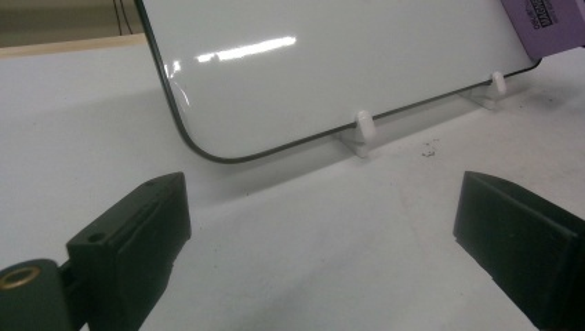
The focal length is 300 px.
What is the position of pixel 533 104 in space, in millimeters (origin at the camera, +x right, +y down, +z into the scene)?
(258, -65, 315)

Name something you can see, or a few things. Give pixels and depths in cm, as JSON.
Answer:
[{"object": "small white clips", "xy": [362, 124], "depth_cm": 21.3}]

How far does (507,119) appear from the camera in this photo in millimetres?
288

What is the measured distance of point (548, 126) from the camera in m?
0.285

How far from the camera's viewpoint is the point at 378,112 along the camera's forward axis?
0.740 feet

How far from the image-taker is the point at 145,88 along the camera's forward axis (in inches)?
10.88

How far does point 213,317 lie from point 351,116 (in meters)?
0.153

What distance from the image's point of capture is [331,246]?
0.560 ft

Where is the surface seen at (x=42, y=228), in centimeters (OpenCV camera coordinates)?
(-13.9, 3.6, 16.6)

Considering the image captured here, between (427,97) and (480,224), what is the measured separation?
191 mm

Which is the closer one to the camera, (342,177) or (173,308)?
(173,308)

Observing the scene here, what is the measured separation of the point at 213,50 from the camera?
0.571 feet

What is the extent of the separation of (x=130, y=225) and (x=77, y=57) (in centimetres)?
33.1

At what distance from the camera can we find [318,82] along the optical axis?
8.01 inches

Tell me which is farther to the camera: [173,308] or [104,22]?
[104,22]

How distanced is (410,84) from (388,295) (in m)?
0.165

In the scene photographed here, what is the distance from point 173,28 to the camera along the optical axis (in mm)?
165

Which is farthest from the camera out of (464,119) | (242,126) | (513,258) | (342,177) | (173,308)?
(464,119)
